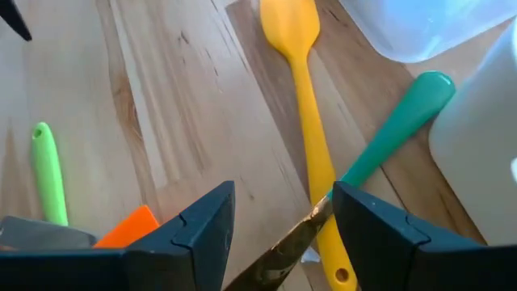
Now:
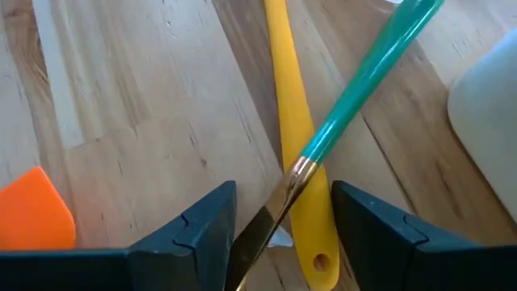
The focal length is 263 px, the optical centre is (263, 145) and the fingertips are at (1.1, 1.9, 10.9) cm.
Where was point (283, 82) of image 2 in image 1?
[309, 132]
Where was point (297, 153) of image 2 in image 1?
[323, 192]
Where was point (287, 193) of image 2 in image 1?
[311, 217]
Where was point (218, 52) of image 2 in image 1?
[258, 110]
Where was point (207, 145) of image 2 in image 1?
[253, 183]
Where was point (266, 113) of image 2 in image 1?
[296, 159]
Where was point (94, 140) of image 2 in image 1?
[174, 182]
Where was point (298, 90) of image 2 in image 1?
[321, 140]
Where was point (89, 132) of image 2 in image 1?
[171, 176]
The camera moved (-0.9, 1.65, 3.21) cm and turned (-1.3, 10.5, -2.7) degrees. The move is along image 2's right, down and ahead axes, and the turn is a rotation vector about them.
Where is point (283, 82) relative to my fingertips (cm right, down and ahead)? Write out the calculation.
In image 1: (309, 132)
Lens distortion: small
With the camera's turn undone = (309, 132) rotated by (1.3, -10.5, 2.7) degrees = (261, 127)
Disparity in y = 127 - 82 = 45 px
Pixels from centre = 127 - 145 = -18 px
Depth = (focal length * move down - pixels from centre * move ahead) / disparity = (263 * 1.65 - (-18) * 3.21) / 45 = (433.95 - (-57.78)) / 45 = 491.73 / 45 = 10.9 cm
Right of the camera = (x - centre x) * depth / focal length = (283 - 263) * 10.9 / 263 = 0.8 cm
Down from the camera = (y - centre y) * depth / focal length = (82 - 145) * 10.9 / 263 = -2.6 cm
Offset = (right, down, depth) - fingertips = (0.8, -2.6, 10.9) - (1.1, 1.9, 10.9) = (-0.3, -4.5, 0.0) cm
Is that point where the fingertips would close? no
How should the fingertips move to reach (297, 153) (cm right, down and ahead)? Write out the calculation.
In image 1: (323, 192)
Lens distortion: small
With the camera's turn undone = (323, 192) rotated by (1.3, -10.5, 2.7) degrees = (272, 186)
Disparity in y = 186 - 153 = 33 px
Pixels from centre = 186 - 145 = 41 px
Depth = (focal length * move down - pixels from centre * move ahead) / disparity = (263 * 1.65 - 41 * 3.21) / 33 = (433.95 - 131.61) / 33 = 302.34 / 33 = 9.2 cm
Right of the camera = (x - centre x) * depth / focal length = (297 - 263) * 9.2 / 263 = 1.2 cm
Down from the camera = (y - centre y) * depth / focal length = (153 - 145) * 9.2 / 263 = 0.3 cm
Offset = (right, down, depth) - fingertips = (1.2, 0.3, 9.2) - (1.1, 1.9, 10.9) = (0.1, -1.6, -1.7) cm
Is that point where the fingertips would close? no
